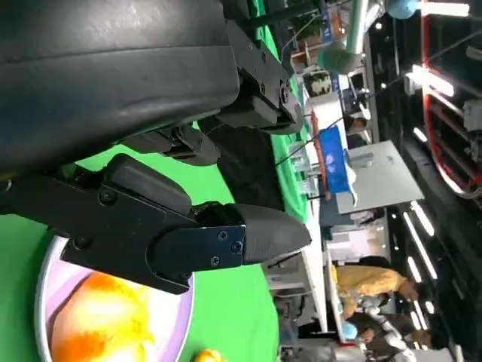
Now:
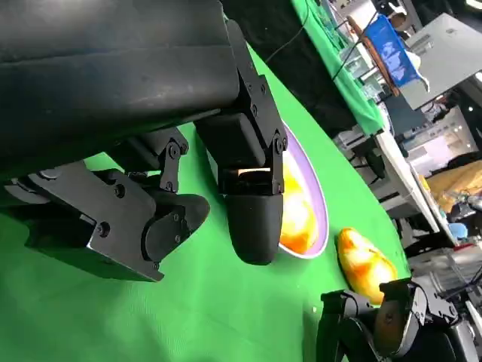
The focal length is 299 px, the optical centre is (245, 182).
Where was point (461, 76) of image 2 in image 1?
[386, 201]
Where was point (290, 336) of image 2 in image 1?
out of view
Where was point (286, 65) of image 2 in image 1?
[239, 135]
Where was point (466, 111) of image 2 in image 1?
[390, 217]
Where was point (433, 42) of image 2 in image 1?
[373, 162]
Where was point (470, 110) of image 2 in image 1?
[393, 217]
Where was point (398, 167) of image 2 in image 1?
[308, 264]
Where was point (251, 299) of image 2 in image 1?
out of view
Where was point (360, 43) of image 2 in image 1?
[311, 142]
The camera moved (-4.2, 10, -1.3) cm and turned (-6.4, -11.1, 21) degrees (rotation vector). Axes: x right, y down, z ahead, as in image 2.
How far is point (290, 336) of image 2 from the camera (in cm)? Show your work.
Match in image 1: out of view, so can't triangulate
Depth by eye ≈ 24.7 cm
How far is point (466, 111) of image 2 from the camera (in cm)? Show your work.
Match in image 1: (390, 217)
Lens distortion: small
Without the rotation = (390, 217) rotated by (6.4, 11.1, -21) degrees = (467, 114)
Parallax in y = 114 − 111 = 3 px, too small to triangulate
Depth by eye ≈ 475.3 cm
